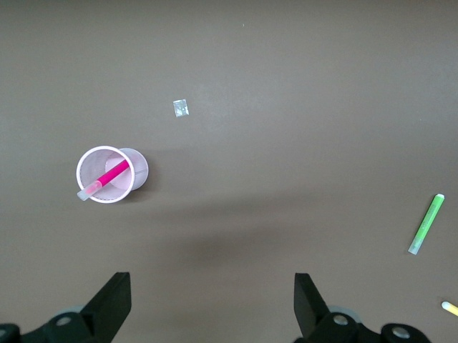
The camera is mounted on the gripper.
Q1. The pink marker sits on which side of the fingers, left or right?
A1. Left.

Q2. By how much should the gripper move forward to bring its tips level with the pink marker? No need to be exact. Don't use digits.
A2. Twenty-nine centimetres.

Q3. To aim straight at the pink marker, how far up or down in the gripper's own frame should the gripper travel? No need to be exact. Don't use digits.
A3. Up by three centimetres.

